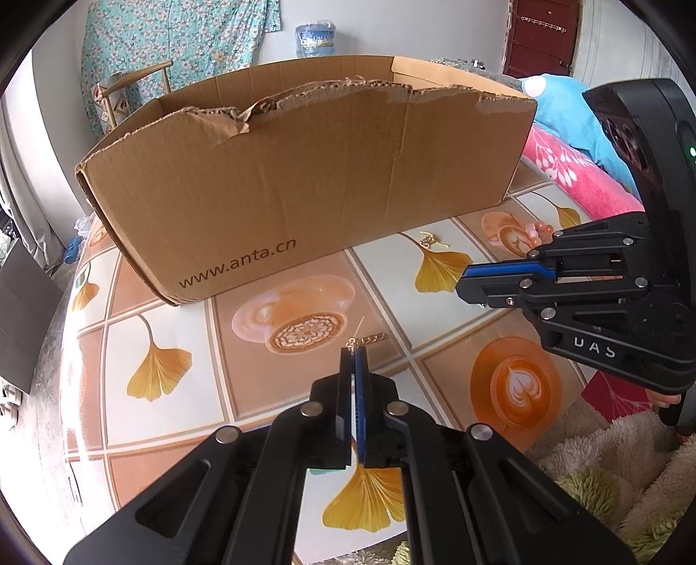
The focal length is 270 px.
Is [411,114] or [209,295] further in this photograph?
[209,295]

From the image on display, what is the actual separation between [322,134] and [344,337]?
4.03 inches

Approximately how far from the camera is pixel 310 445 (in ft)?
0.23

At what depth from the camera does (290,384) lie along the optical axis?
125mm

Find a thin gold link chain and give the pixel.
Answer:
(369,338)

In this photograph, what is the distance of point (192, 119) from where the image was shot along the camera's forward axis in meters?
0.07

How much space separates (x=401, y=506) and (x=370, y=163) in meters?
0.17

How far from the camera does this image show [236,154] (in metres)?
0.10

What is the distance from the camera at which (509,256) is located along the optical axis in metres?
0.18

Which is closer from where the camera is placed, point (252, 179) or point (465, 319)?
point (252, 179)

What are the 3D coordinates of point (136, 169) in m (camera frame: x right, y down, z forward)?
(-0.088, -0.051, 0.076)

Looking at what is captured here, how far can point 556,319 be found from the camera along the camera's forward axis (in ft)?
0.27

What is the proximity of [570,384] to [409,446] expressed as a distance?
5.29 inches

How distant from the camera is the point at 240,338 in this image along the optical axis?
140 millimetres

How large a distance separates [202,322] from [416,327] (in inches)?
4.97

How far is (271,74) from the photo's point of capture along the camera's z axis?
0.21 meters

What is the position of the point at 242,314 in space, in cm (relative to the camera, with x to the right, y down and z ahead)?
(-6.3, 1.3, 14.9)
